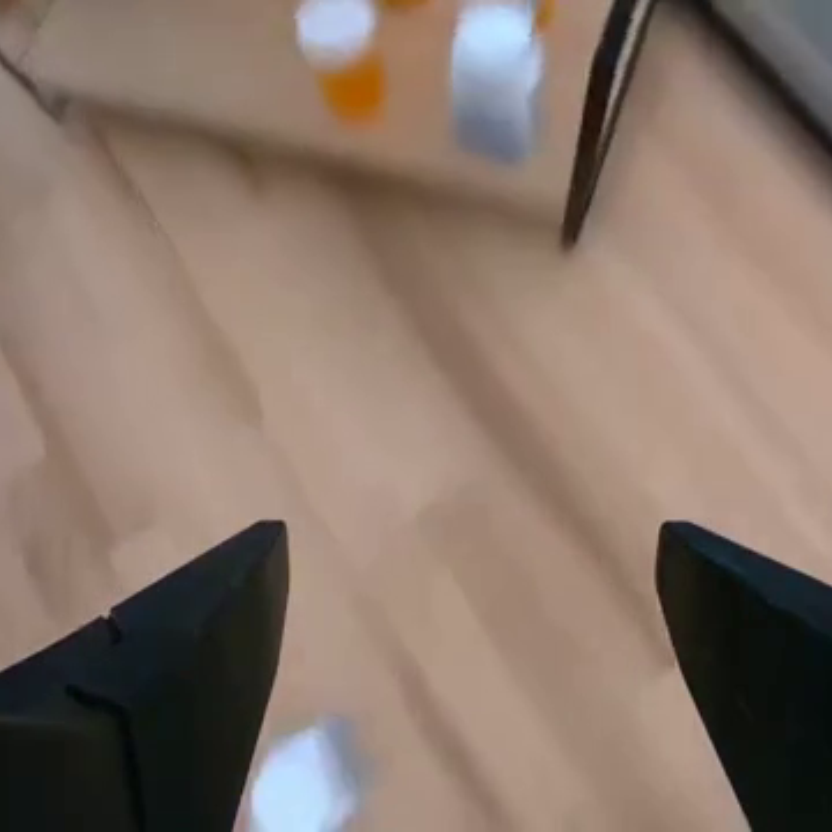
**To aim the TCP right at the white cap at column 336, row 35, is that up or down in the image?**
up

**How far do the fingertips need to slide left or right to match up with the white bottle at column 495, row 45? (in cm)**
right by 3.3 cm

**How big a vertical shift, in the gripper frame, aims the gripper at the white bottle at column 495, row 45? (in cm)**
up by 10.0 cm

